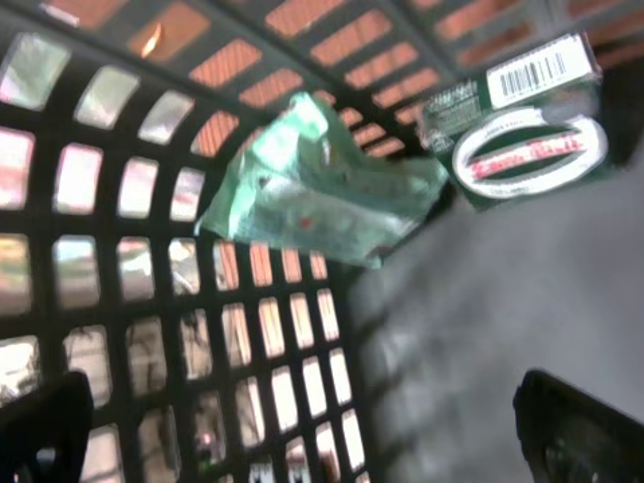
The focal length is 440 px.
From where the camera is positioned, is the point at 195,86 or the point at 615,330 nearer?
the point at 195,86

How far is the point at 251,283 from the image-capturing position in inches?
8.41

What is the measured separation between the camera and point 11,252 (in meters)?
0.135

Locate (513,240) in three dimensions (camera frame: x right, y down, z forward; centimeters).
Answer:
(9.6, 0.0, 22.3)

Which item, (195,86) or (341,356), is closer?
(195,86)

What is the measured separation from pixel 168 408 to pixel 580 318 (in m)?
0.186

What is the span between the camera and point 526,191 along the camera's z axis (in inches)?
8.12

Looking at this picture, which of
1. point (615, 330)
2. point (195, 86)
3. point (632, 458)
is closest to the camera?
point (632, 458)

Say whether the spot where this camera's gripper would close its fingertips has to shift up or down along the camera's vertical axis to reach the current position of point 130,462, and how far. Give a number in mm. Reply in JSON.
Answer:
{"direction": "down", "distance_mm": 44}

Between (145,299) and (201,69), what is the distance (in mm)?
89

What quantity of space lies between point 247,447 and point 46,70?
162 mm

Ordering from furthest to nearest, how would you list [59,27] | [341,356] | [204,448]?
[341,356], [204,448], [59,27]

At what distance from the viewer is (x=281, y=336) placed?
0.724ft

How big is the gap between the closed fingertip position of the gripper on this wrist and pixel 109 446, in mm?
92

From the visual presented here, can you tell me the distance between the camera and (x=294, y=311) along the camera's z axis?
233mm

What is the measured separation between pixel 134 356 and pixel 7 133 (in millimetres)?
87

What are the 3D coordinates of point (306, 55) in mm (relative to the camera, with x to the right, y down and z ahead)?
(-5, -63, 146)

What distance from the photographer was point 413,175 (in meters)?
0.218

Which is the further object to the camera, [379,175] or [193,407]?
[379,175]

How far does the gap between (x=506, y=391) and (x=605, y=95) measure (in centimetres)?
14.7

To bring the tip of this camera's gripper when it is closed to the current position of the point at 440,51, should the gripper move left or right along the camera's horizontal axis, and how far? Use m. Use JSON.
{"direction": "right", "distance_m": 0.048}

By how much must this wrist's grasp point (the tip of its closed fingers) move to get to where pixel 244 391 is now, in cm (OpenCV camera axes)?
(-3.0, 3.4, 10.1)

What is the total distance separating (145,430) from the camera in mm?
156

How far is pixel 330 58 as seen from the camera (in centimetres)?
15.1

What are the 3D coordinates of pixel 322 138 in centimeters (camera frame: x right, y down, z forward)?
(0.0, -4.1, 17.3)

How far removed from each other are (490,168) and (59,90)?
16.9 centimetres

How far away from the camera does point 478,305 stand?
23.2 cm
